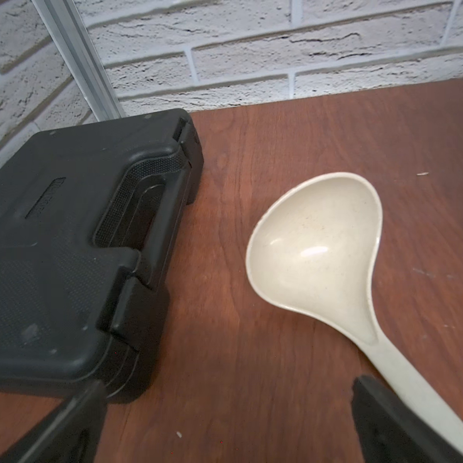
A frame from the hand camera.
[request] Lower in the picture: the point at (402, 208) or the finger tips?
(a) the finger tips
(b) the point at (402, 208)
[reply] (a) the finger tips
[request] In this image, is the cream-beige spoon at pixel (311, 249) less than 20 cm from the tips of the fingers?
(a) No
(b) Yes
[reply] (b) Yes
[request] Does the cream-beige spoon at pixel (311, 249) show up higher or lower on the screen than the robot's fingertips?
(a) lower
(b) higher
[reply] (b) higher
